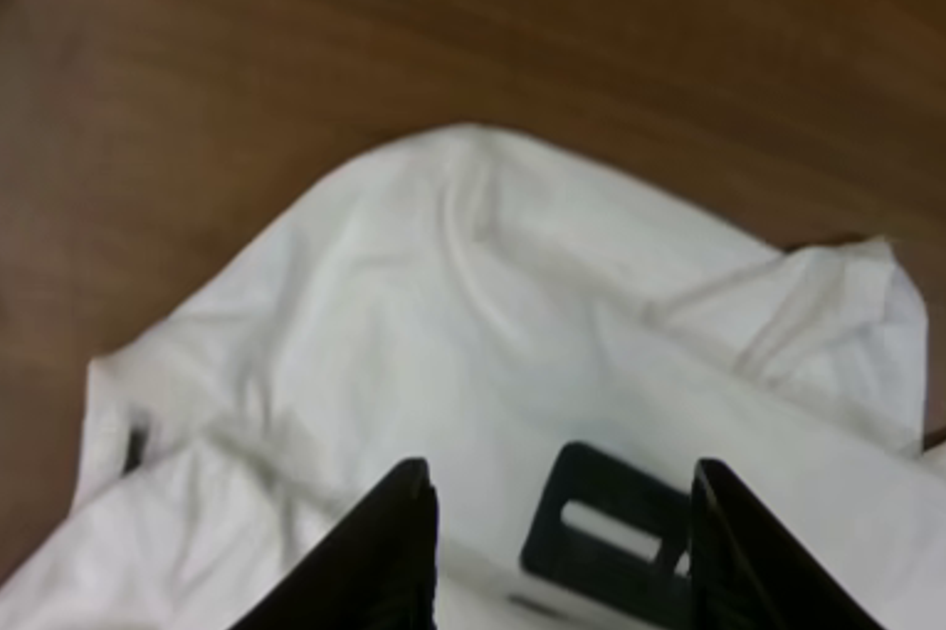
<question>Is the shirt at <445, 302> to the gripper's left or to its right?</question>
<answer>left</answer>
